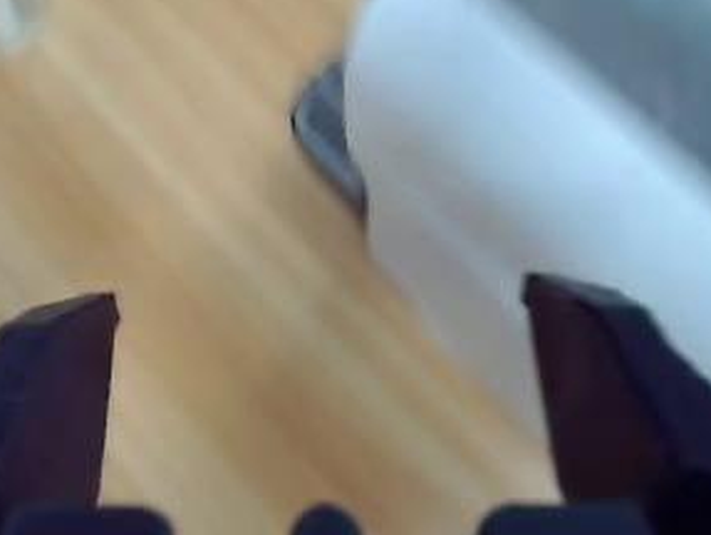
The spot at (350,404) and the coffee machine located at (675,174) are 233 mm apart.
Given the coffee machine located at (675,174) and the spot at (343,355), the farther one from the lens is the spot at (343,355).
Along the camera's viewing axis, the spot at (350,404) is 388 mm out.
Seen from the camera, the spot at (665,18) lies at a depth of 203 mm.
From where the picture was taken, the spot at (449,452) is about 381 mm away.
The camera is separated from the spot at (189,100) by 439 mm.
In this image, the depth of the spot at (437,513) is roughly 372 mm.
